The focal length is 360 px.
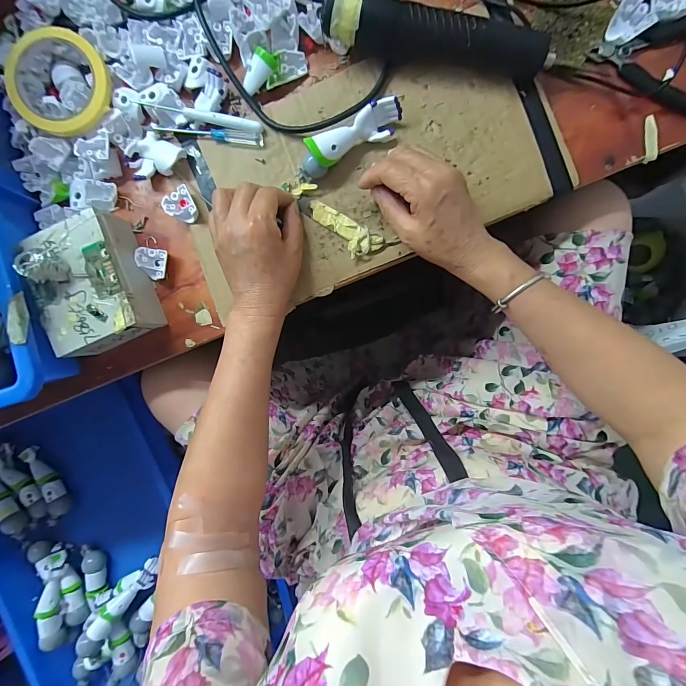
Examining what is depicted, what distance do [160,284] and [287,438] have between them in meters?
0.232

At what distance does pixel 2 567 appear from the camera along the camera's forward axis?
0.626 m

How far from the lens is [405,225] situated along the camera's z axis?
1.032ft

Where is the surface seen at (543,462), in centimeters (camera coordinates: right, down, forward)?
(21.5, 12.8, 38.5)

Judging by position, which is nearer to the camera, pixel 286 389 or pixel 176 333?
pixel 176 333

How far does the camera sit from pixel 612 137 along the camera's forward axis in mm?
326

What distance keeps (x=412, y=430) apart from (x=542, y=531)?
0.253m

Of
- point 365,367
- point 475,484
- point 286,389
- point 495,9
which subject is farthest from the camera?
point 365,367

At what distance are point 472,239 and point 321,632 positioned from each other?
0.965 feet

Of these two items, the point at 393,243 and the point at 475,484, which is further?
the point at 393,243

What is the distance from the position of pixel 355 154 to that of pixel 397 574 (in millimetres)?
353

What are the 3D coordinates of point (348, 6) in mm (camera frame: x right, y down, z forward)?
(5, -282, 302)

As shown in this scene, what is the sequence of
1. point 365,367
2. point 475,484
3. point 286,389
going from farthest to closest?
1. point 365,367
2. point 286,389
3. point 475,484

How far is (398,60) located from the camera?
1.105ft

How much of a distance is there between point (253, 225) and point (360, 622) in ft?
0.928

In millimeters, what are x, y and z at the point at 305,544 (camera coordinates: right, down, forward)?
(-41, 224, 400)

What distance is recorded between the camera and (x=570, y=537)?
0.181 m

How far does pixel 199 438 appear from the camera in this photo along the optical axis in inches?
12.43

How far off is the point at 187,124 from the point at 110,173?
10.1cm

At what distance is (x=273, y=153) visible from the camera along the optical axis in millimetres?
365

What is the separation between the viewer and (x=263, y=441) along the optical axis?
1.115 feet

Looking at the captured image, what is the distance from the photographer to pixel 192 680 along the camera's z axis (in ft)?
0.684

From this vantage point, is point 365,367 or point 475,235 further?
point 365,367
